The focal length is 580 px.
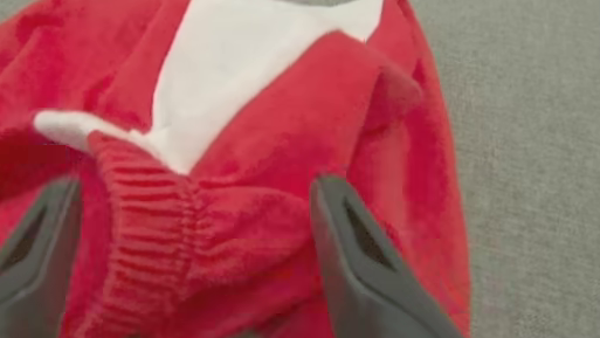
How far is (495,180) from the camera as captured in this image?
20.0 centimetres

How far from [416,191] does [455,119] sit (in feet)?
0.202

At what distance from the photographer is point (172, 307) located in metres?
0.119

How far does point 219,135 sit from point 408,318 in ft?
0.236

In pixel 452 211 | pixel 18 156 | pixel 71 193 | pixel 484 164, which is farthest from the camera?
pixel 484 164

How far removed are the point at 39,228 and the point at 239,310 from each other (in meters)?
0.058

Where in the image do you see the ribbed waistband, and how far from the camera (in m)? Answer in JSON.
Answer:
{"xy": [151, 240], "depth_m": 0.113}

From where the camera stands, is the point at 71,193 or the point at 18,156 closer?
the point at 71,193

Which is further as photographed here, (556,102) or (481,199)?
(556,102)

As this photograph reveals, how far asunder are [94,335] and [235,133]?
5.6cm

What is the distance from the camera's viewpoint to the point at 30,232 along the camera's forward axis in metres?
0.092

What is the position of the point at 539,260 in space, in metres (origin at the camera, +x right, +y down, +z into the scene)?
(0.069, 0.027, 0.178)

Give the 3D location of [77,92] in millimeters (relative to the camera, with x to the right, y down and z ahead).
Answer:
(-68, -23, 168)

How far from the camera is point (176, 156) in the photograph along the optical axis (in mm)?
136

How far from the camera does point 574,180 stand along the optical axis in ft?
0.665

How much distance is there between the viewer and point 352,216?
0.343ft

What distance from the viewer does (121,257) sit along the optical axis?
0.360 ft

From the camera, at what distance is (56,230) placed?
9.2 cm
